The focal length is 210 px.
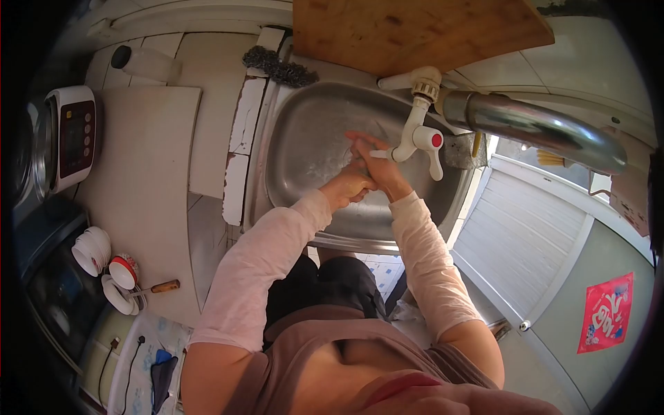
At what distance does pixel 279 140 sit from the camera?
447 mm

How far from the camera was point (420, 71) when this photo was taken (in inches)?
8.97

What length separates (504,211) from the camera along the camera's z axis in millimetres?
1144

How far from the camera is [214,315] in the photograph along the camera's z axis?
0.658 ft

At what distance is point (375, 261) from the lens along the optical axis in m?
1.506

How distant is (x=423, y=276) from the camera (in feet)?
1.210

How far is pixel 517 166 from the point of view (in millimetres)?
1070

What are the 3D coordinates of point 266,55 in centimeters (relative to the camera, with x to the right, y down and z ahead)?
(-12.7, -26.2, 28.7)

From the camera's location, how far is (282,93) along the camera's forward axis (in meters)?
0.339

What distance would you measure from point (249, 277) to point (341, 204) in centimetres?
20.7

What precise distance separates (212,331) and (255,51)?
41.9 centimetres

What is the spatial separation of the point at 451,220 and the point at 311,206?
1.301ft

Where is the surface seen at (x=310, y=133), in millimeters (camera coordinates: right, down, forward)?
(-76, -185, 521)

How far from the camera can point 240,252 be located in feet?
1.018

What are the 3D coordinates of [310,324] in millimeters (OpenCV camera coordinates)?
(-45, 179, 284)

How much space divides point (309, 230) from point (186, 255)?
0.397 meters

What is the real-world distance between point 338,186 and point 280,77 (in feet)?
0.735
